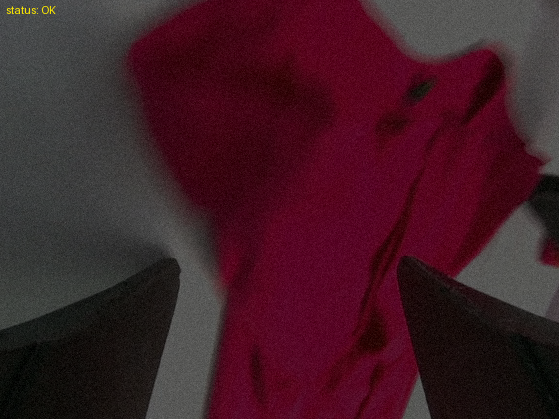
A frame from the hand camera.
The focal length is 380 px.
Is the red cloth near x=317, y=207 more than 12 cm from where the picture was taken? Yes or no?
yes
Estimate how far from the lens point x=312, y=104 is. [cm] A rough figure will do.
16 cm
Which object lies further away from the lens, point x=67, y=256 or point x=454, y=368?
point x=67, y=256
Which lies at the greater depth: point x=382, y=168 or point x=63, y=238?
point x=382, y=168
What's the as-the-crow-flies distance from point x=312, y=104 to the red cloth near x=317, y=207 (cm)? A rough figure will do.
5 cm
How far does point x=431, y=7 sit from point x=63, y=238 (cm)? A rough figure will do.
20 cm
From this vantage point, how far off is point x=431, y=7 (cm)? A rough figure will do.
20 cm
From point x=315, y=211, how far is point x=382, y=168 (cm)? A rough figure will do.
5 cm
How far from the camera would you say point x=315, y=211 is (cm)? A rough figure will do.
18 cm
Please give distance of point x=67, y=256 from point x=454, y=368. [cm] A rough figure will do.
12 cm
